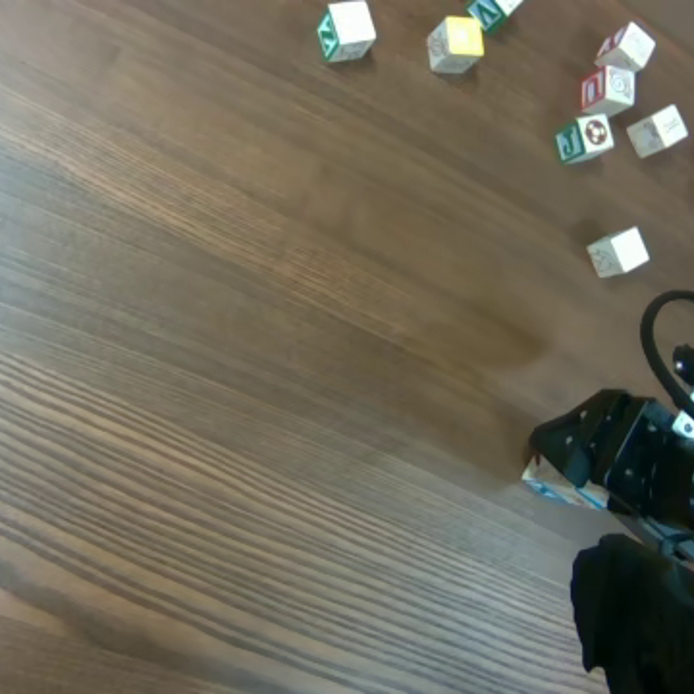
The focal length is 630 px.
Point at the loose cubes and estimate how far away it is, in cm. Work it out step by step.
Pixel: (602, 91)
Edges: (608, 66), (608, 114)
Span in the image = 114 - 66 = 48 px
True span: about 3.9 cm
Distance from the camera = focal length * true span / span in the image = 630 * 3.9 / 48 = 51.2 cm
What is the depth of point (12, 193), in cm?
40.7
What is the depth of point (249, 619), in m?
0.429
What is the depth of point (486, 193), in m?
0.511
